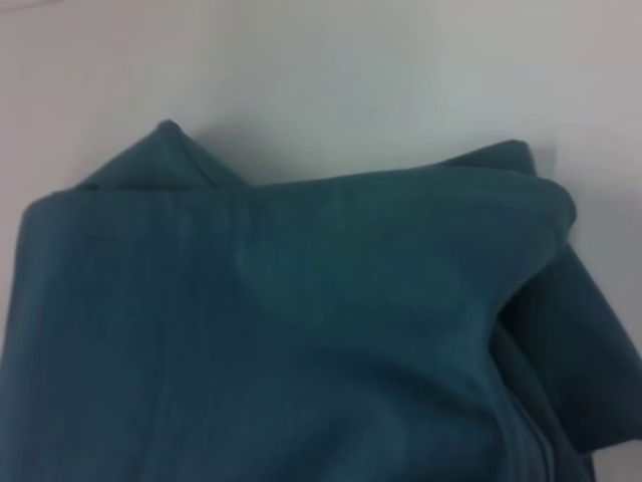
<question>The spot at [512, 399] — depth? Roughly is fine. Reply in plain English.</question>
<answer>Roughly 222 millimeters.</answer>
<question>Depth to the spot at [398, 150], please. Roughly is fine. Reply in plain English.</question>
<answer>The spot at [398, 150] sits about 278 millimeters away.</answer>
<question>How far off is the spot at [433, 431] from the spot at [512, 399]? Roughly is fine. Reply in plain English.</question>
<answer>About 31 millimeters, straight-line.</answer>
